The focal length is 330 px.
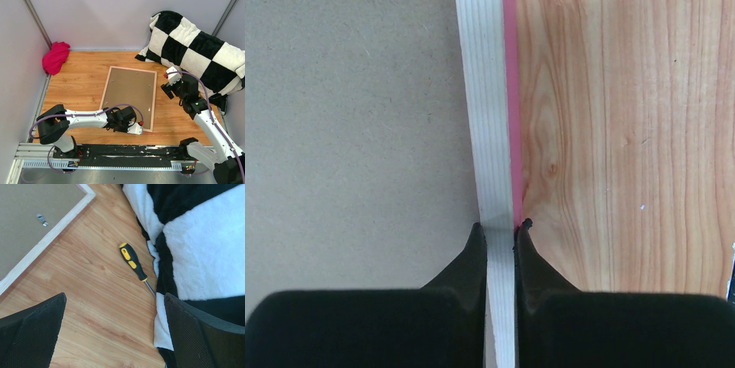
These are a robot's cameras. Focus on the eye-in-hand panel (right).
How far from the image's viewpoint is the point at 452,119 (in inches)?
5.25

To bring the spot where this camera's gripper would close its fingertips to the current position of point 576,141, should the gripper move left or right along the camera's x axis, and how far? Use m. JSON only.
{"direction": "right", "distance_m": 0.027}

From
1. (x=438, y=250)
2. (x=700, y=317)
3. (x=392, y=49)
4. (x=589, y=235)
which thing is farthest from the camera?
(x=438, y=250)

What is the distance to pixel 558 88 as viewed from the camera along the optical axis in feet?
0.395

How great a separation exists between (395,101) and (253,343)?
11.6 centimetres

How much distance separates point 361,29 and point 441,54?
3.2cm

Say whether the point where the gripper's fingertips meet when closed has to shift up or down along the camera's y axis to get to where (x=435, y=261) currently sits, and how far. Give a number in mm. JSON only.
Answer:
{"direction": "down", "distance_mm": 21}

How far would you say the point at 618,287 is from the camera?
162 millimetres

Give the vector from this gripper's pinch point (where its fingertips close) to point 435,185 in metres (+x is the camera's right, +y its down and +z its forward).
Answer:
(-0.031, -0.019, 0.003)

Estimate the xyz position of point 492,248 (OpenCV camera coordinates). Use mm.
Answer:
(1, 21, 110)

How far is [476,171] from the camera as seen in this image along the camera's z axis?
0.130 metres

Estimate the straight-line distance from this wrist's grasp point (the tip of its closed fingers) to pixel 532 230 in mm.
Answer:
16

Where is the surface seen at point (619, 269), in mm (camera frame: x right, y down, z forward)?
(63, 41, 156)

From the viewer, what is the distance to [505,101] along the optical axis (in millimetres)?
115

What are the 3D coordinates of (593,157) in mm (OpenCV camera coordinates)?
(42, -11, 131)

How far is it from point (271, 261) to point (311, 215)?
0.060 metres

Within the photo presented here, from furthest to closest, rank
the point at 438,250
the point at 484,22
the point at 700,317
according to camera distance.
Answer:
the point at 438,250, the point at 484,22, the point at 700,317

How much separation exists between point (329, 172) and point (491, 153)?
0.291 feet

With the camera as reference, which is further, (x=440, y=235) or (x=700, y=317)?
(x=440, y=235)

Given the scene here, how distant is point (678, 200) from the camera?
131mm

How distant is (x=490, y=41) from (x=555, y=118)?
0.038 meters

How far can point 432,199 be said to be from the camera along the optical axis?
6.16 inches

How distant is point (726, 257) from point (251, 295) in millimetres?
295

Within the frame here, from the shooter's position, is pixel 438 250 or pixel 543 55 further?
pixel 438 250

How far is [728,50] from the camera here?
0.330 ft

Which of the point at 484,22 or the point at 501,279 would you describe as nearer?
the point at 484,22

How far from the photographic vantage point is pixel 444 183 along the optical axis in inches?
5.91
